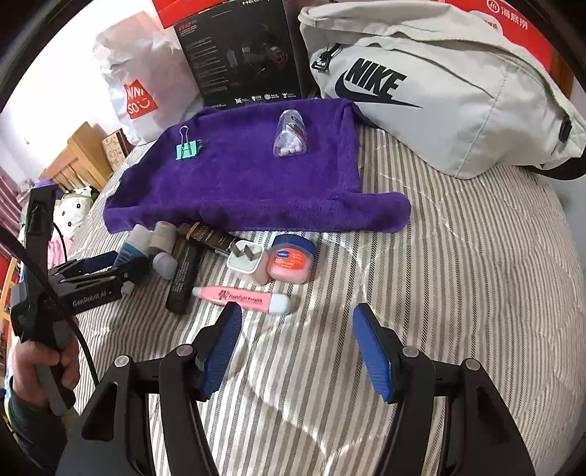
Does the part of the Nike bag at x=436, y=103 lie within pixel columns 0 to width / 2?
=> No
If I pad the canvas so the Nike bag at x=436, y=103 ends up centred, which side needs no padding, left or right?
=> Left
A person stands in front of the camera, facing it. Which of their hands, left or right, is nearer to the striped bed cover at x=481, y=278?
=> Left
